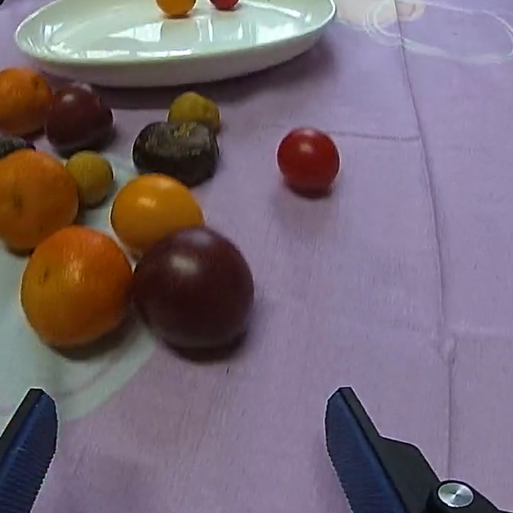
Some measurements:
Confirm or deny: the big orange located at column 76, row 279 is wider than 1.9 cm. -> yes
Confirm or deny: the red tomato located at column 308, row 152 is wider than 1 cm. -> yes
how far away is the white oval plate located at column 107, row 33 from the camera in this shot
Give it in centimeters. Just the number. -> 39.4
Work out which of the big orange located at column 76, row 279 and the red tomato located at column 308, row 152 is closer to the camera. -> big orange
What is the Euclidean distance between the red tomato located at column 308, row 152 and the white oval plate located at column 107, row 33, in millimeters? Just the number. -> 267
